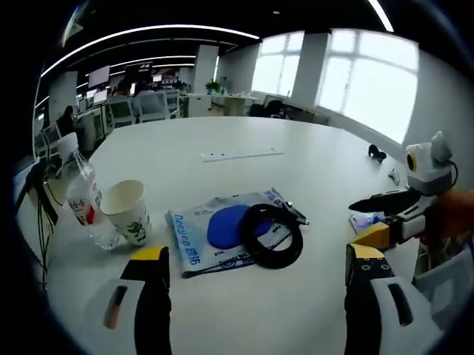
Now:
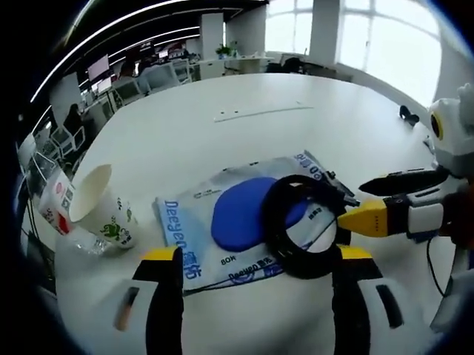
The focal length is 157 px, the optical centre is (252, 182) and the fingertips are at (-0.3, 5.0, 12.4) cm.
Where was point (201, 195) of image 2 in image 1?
[199, 213]
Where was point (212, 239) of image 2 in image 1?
[207, 241]
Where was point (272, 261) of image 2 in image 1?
[248, 255]
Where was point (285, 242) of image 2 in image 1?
[257, 245]
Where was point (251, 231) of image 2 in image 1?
[233, 237]
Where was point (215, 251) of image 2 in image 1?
[209, 248]
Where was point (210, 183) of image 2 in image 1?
[205, 206]
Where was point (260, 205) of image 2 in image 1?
[239, 222]
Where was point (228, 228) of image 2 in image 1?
[218, 234]
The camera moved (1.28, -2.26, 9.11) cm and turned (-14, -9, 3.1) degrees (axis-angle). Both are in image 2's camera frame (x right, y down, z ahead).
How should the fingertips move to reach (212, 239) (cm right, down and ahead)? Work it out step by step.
In image 1: (207, 241)
Lens distortion: too large to triangulate
Estimated depth ≈ 14.5 cm
Right of the camera ≈ -4.0 cm
Down from the camera ≈ 5.6 cm
From the fingertips = (right, down, depth) − fingertips = (-4.0, 5.6, 14.5) − (-0.3, 5.0, 12.4) = (-3.7, 0.6, 2.1) cm
Is that point where the fingertips would close? no
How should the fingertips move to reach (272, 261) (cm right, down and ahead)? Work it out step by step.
In image 1: (248, 255)
Lens distortion: small
With the camera's turn undone = (248, 255) rotated by (14, 9, -3.1) degrees = (275, 212)
Parallax in y = 212 − 261 = -49 px
Pixels from centre = 212 − 182 = 30 px
Depth = (focal length × move down − pixels from centre × move ahead) ÷ parallax = (157 × (-2.26) − 30 × 9.11) ÷ (-49) = (-354.82 − 273.3) ÷ (-49) = -628.12 ÷ (-49) = 12.8 cm
Right of the camera ≈ 1.8 cm
Down from the camera ≈ 7.1 cm
From the fingertips = (right, down, depth) − fingertips = (1.8, 7.1, 12.8) − (-0.3, 5.0, 12.4) = (2.1, 2.1, 0.4) cm
Is that point where the fingertips would close? no
